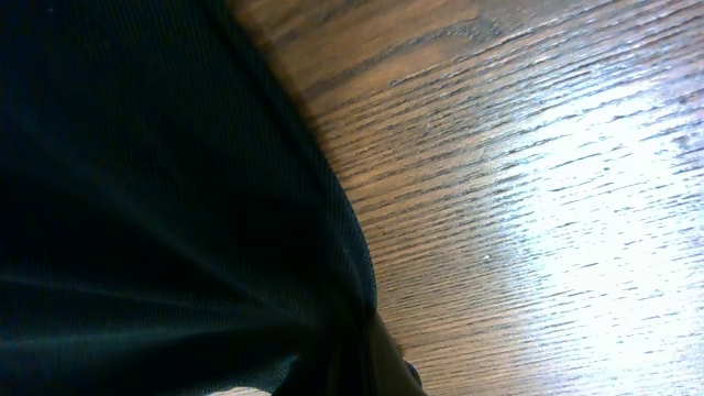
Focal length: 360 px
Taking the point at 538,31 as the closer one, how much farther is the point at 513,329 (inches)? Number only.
1.4
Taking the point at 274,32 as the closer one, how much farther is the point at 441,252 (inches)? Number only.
0.9
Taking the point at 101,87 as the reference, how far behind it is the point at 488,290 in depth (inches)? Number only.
0.9
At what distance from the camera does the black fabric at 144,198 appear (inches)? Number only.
3.0
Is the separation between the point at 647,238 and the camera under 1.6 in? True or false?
false
